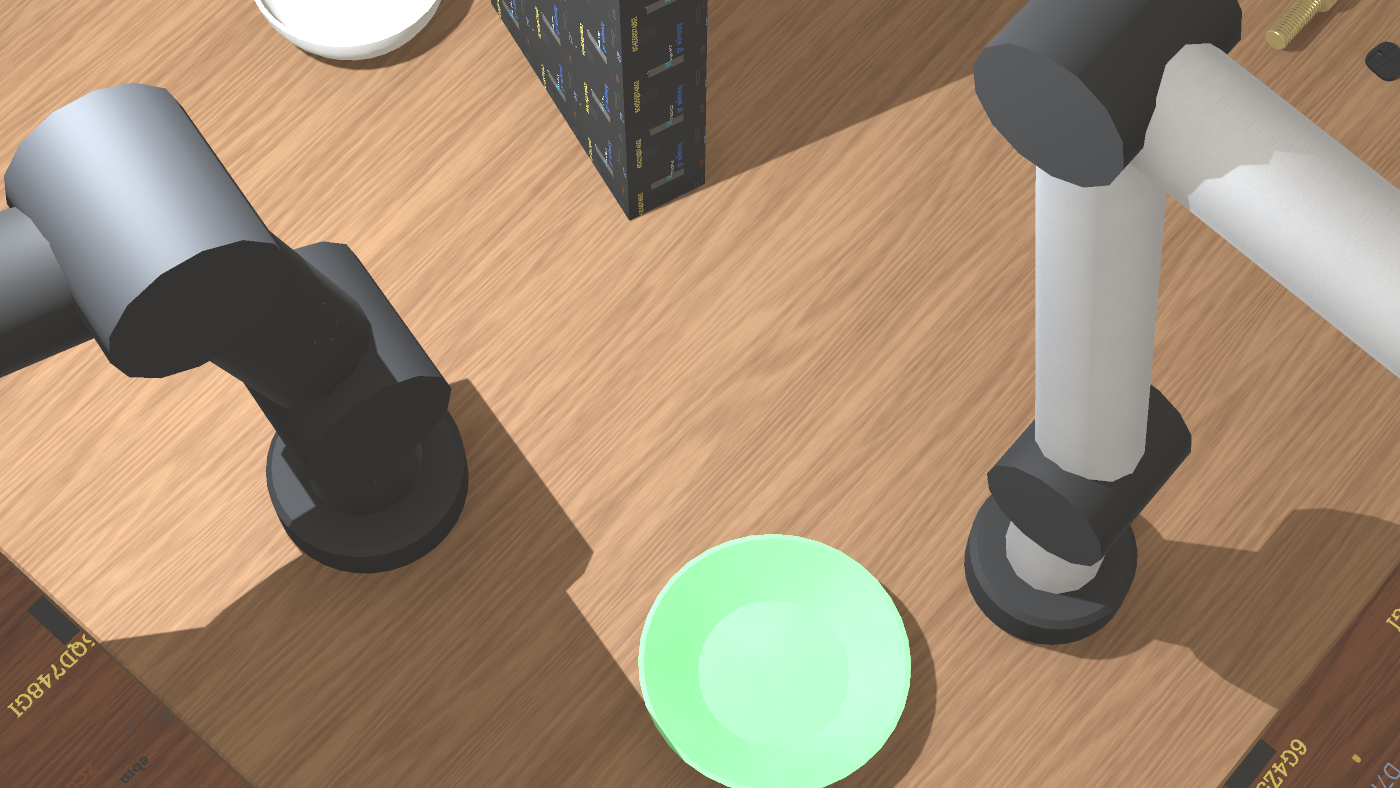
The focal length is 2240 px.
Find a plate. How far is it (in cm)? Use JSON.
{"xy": [774, 663], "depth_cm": 128.7}
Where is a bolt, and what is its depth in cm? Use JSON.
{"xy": [1295, 21], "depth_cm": 145.8}
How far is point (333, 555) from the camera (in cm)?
128.8
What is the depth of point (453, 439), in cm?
131.2
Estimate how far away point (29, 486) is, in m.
1.33
